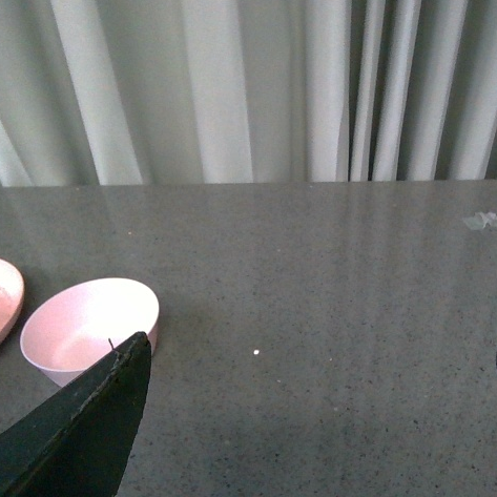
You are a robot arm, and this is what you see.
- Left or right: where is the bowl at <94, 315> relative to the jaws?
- left
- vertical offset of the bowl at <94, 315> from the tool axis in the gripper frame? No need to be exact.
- down by 21 centimetres
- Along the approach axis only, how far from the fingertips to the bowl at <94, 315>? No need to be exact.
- 26 centimetres
